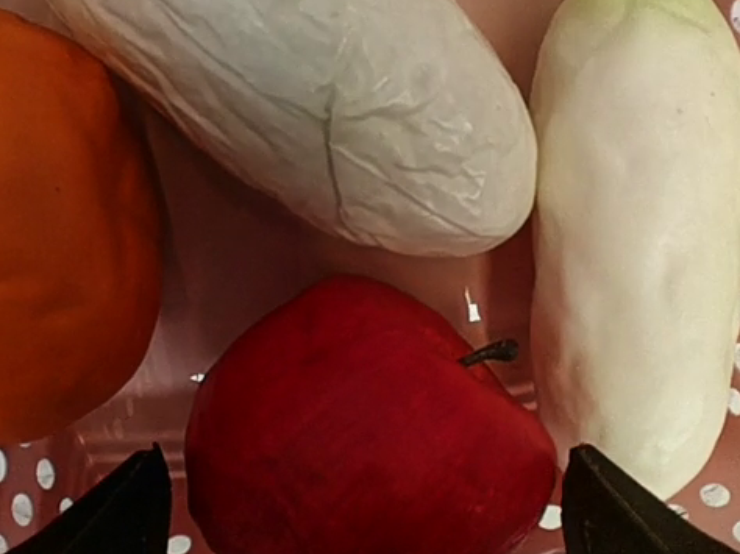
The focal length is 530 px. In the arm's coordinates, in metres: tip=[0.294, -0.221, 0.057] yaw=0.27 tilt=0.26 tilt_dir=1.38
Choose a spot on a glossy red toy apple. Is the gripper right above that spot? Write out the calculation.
Glossy red toy apple: pixel (352, 448)
Going straight down, the gripper lands at: (364, 482)
Error right in the image ≈ -0.003 m
Error up in the image ≈ 0.019 m
Image right, in the arm's axes = (cos(yaw), sin(yaw)) = (cos(0.27), sin(0.27)) = (0.964, 0.267)
Image up, in the arm's axes = (-sin(yaw), cos(yaw)) = (-0.267, 0.964)
Move = error right × image right + error up × image up = -0.003 × (0.964, 0.267) + 0.019 × (-0.267, 0.964) = (-0.008, 0.018) m
Target = tip + move = (0.294, -0.221) + (-0.008, 0.018) = (0.286, -0.203) m
Length of the move = √((-0.008)² + 0.018²) = 0.01970 m
Lined up (within 0.02 m)? 0.01970 < 0.02, so yes
